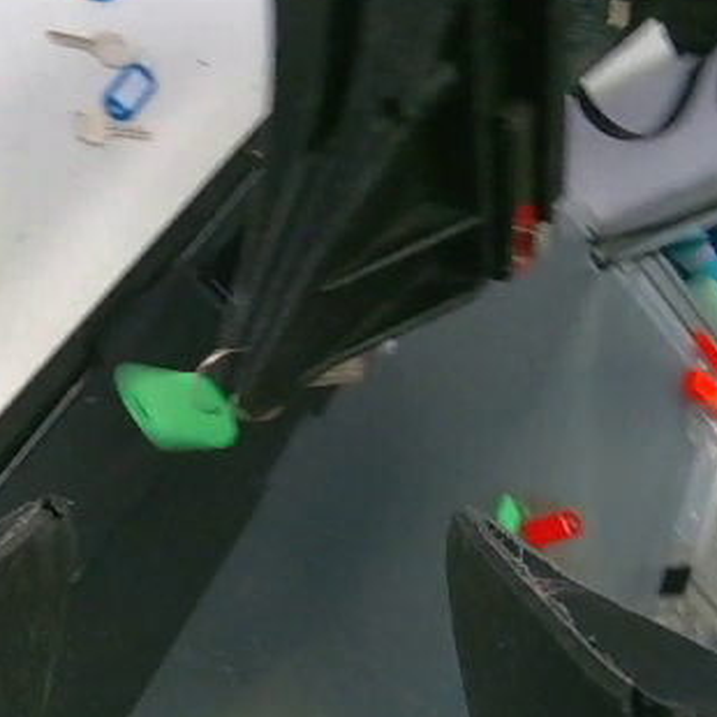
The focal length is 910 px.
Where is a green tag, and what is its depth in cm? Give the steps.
Location: (179, 408)
Endpoints: (126, 407), (230, 407)
Apparent span = 230 - 126 = 104 px
Physical span ~ 2.6 cm
Distance = focal length * physical span / apparent span = 910 * 2.6 / 104 = 22.8 cm
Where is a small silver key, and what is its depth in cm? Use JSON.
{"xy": [95, 130], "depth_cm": 56.1}
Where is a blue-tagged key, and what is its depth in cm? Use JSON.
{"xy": [132, 86], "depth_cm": 58.4}
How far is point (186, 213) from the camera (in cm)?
59.0
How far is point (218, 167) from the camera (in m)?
0.613
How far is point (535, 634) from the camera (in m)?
0.095
